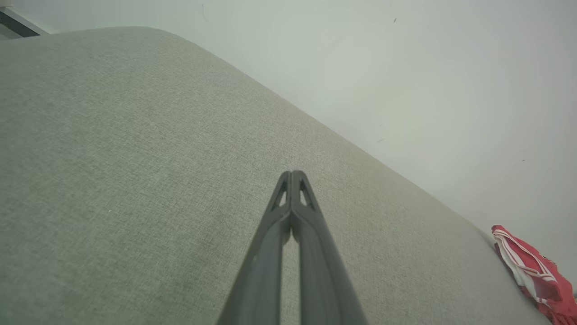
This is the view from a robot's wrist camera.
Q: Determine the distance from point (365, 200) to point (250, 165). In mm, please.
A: They're about 171 millimeters apart.
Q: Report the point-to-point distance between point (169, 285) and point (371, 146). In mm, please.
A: roughly 635 millimeters
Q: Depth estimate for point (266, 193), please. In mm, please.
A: Looks like 226 millimeters.
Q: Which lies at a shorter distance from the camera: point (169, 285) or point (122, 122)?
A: The nearer one is point (169, 285).
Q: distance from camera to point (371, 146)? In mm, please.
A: Roughly 662 millimeters.
